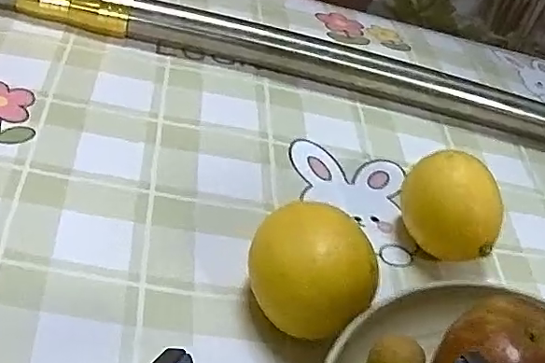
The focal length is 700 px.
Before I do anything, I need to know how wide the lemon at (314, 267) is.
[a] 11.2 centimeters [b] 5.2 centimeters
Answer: [b]
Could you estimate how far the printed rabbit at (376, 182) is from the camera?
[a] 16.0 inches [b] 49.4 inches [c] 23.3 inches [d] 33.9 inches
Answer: [a]
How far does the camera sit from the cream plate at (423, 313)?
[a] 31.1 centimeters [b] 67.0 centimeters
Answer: [a]
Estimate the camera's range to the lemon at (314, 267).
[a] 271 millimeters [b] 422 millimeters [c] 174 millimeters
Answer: [a]
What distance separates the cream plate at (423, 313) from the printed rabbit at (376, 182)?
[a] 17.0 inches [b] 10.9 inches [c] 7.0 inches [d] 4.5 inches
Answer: [d]
